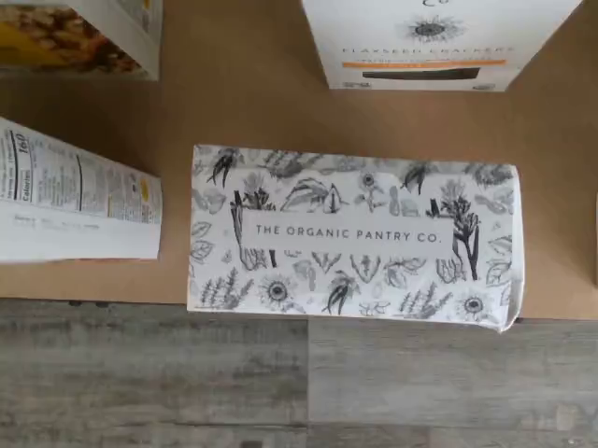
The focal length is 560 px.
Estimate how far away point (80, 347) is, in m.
0.483
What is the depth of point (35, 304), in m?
0.489
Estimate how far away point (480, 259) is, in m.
0.196
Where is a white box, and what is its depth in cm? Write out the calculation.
Pixel: (377, 44)
Edge pixels: (317, 45), (542, 45)
Size in the image = 542 - 317 = 225 px
Physical size: about 11.8 cm
Distance from the camera = focal length * physical size / size in the image = 560 * 11.8 / 225 = 29.4 cm
